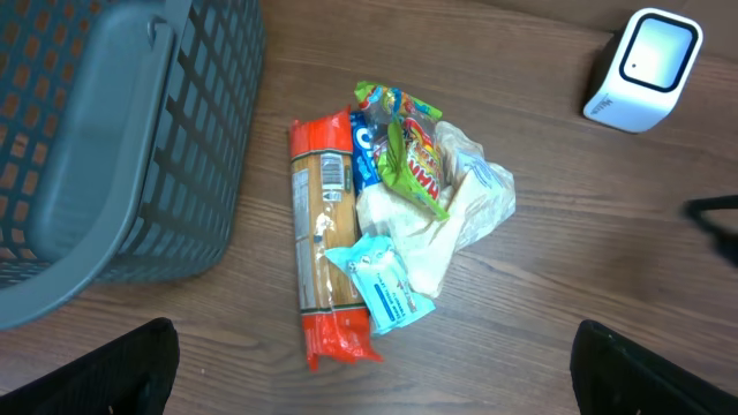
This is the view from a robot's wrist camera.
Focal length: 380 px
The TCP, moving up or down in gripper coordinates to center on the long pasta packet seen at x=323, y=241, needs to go 5.6 inches down.
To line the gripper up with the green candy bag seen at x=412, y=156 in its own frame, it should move 1.7 inches right and 2.1 inches down.
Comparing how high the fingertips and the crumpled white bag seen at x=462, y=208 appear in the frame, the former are lower.
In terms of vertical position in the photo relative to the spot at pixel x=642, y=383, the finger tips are further up.
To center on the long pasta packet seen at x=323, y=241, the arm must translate left.
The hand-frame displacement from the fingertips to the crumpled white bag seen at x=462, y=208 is 4.1 inches right, 4.4 inches down and 12.1 inches forward.
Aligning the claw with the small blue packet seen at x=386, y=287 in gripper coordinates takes 0.7 inches right and 7.1 inches down.
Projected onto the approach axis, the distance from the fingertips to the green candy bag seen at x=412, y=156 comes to 12.2 inches.
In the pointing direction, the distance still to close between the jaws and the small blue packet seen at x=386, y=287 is 9.9 inches.
